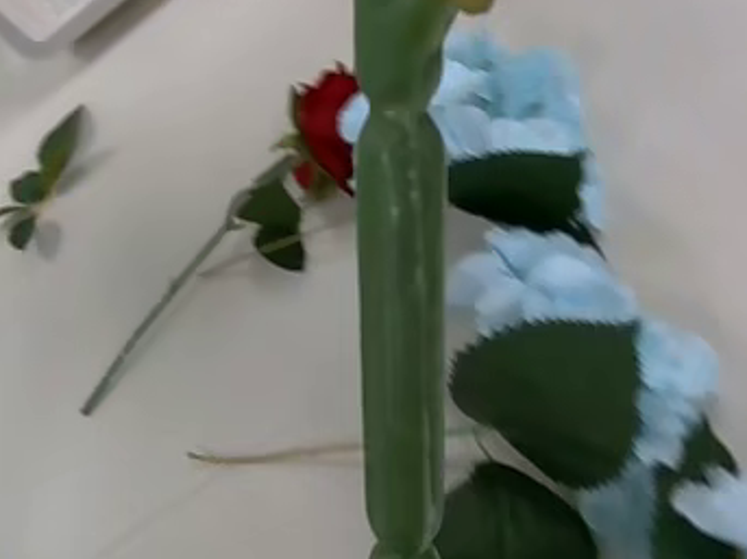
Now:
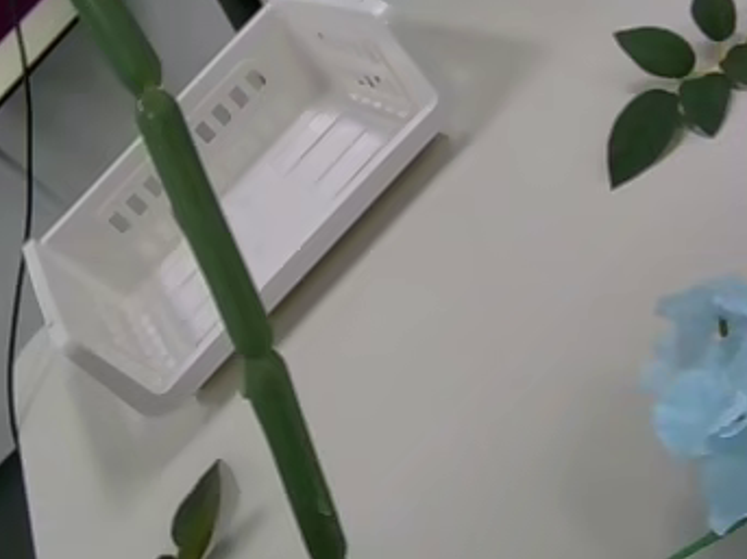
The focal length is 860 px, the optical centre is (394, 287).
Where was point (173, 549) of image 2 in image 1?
[36, 167]
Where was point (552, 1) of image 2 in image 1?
out of view
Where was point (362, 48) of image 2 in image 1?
out of view
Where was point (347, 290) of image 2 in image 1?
out of view
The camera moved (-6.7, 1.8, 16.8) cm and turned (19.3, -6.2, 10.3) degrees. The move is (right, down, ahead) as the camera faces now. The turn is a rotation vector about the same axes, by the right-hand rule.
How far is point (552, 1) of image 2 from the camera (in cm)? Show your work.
Same point in image 1: out of view, so can't triangulate
Depth ≈ 75.5 cm
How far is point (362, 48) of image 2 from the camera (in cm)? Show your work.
Same point in image 1: out of view, so can't triangulate
Depth ≈ 74.8 cm
